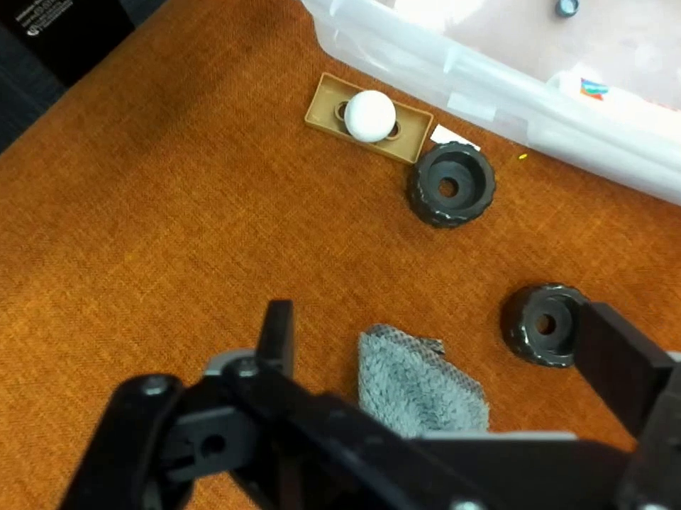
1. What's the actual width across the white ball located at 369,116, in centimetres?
4
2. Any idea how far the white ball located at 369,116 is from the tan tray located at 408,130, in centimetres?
4
